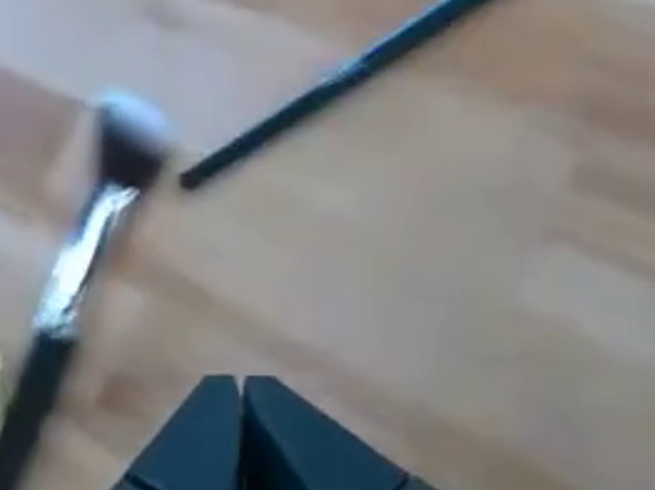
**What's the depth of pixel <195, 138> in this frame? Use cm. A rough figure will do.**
23 cm or so.

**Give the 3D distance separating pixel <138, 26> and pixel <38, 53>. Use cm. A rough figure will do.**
Around 4 cm.

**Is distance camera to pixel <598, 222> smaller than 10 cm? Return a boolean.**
False

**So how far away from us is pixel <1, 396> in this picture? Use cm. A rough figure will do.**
Around 23 cm.

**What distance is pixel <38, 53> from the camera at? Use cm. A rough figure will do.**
Maybe 25 cm.

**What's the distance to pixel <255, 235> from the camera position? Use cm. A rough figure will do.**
I'd say 22 cm.

